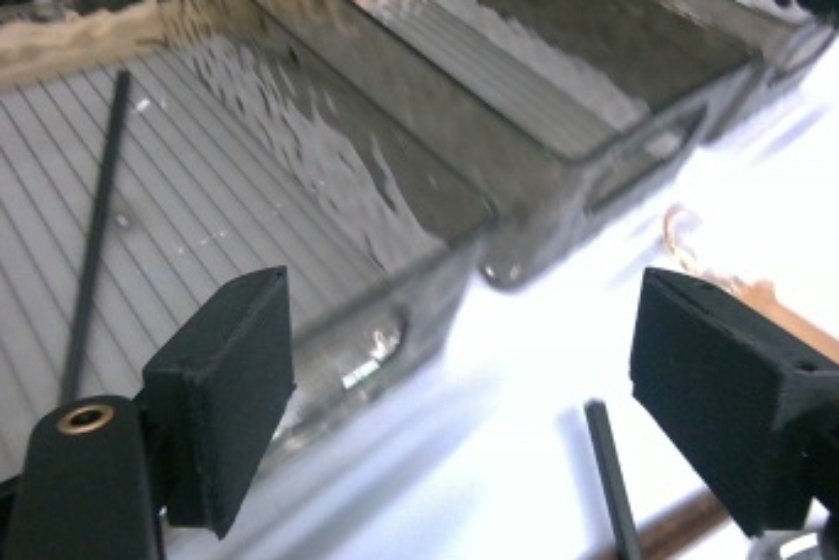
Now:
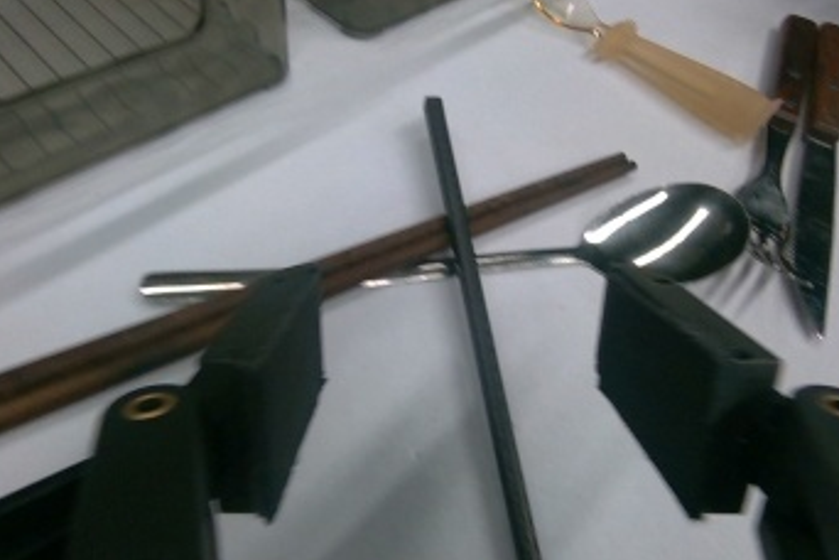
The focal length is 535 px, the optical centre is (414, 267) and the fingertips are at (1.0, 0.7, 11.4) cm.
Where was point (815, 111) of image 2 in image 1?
out of view
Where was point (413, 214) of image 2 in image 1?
[581, 534]
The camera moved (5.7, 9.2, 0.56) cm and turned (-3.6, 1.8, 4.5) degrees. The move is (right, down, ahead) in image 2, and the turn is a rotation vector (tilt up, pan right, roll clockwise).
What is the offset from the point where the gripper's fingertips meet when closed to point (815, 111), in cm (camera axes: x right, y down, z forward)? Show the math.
In image 1: out of view, so can't triangulate
Estimated depth ≈ 23.1 cm
Right of the camera ≈ 17.5 cm
Down from the camera ≈ -6.8 cm
Offset = (right, down, depth) - fingertips = (17.5, -6.8, 23.1) - (1.0, 0.7, 11.4) = (16.5, -7.5, 11.7) cm
Is that point where the fingertips would close? no
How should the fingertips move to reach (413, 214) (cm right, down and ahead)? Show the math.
In image 1: (581, 534)
Lens distortion: small
With the camera's turn undone = (581, 534) rotated by (3.6, -1.8, -4.5) degrees = (577, 478)
Disparity in y = 478 - 214 = 264 px
Pixels from centre = 478 - 267 = 211 px
Depth = (focal length * move down - pixels from centre * move ahead) / disparity = (535 * 9.2 - 211 * 0.56) / 264 = (4922 - 118.16) / 264 = 4803.84 / 264 = 18.2 cm
Right of the camera = (x - centre x) * depth / focal length = (413 - 414) * 18.2 / 535 = 0.0 cm
Down from the camera = (y - centre y) * depth / focal length = (214 - 267) * 18.2 / 535 = -1.8 cm
Offset = (right, down, depth) - fingertips = (0.0, -1.8, 18.2) - (1.0, 0.7, 11.4) = (-1.0, -2.5, 6.8) cm
Is that point where the fingertips would close? no
